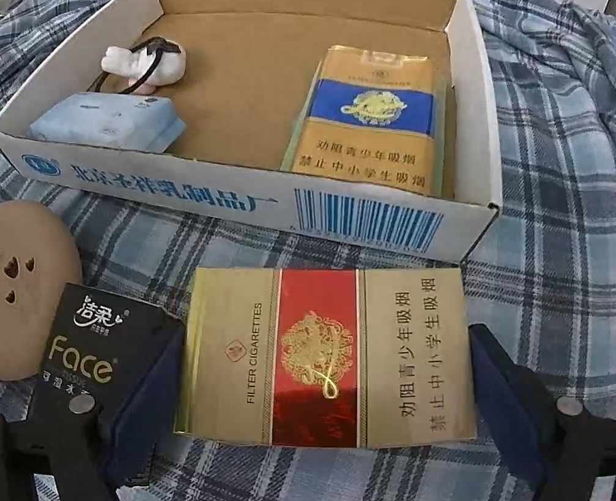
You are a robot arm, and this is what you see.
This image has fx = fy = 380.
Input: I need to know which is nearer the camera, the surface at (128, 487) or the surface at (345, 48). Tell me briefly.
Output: I'd say the surface at (128, 487).
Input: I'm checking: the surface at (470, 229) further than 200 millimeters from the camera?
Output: No.
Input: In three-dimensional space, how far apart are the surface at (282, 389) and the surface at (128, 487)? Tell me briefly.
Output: 75 millimeters
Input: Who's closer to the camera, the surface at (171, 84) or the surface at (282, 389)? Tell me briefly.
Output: The surface at (282, 389), it seems.
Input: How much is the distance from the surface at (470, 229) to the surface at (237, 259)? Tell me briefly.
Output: About 87 millimeters apart.
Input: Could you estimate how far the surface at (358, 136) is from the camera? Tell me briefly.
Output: 138 millimeters from the camera.
